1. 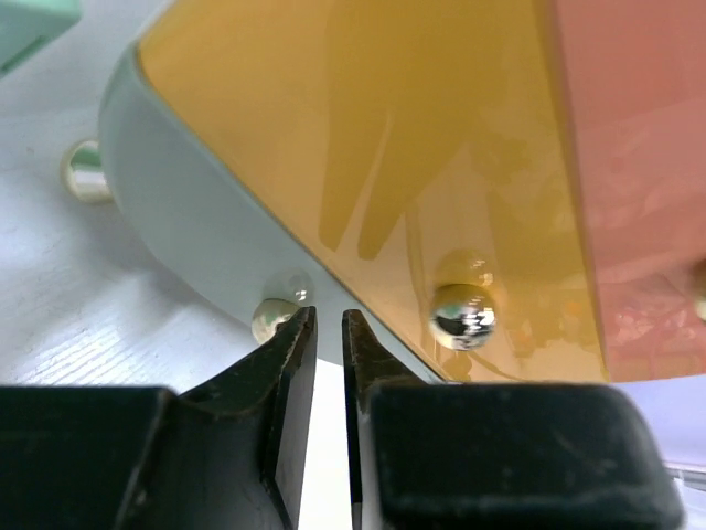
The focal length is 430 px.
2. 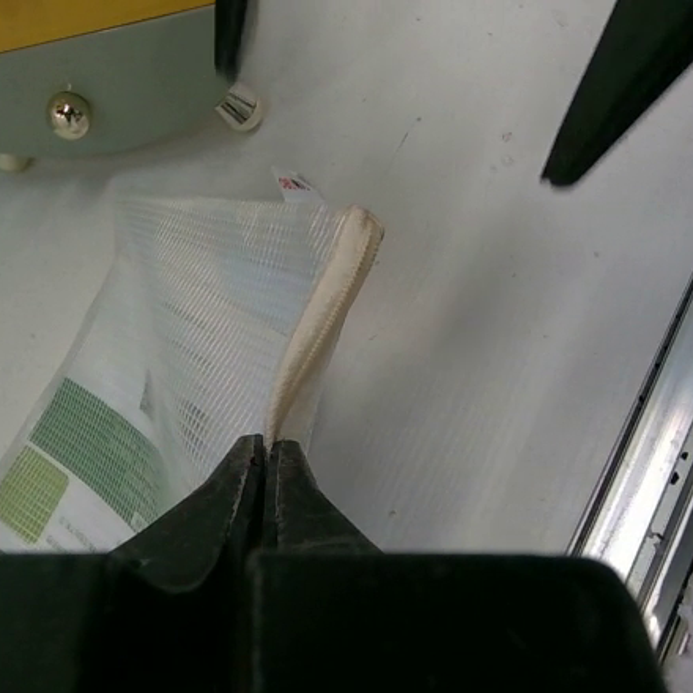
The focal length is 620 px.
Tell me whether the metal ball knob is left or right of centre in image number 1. right
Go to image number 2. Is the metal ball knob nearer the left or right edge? left
